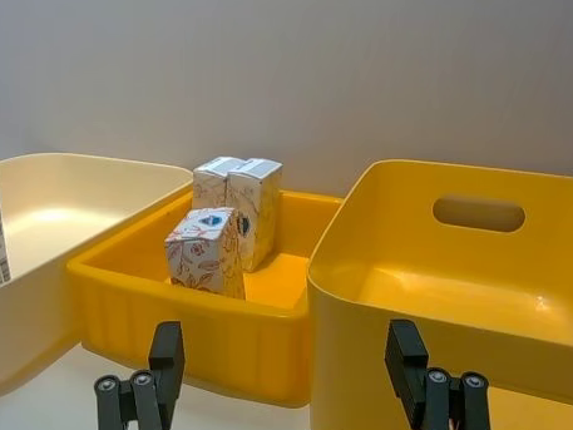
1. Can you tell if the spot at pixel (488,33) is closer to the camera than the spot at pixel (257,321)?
No.
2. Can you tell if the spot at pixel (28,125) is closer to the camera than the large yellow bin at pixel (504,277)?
No.
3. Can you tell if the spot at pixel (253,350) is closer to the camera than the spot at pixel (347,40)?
Yes.
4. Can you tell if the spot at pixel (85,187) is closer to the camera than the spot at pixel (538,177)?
No.
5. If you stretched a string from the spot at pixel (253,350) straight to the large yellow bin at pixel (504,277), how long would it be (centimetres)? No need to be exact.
The distance is about 29 centimeters.
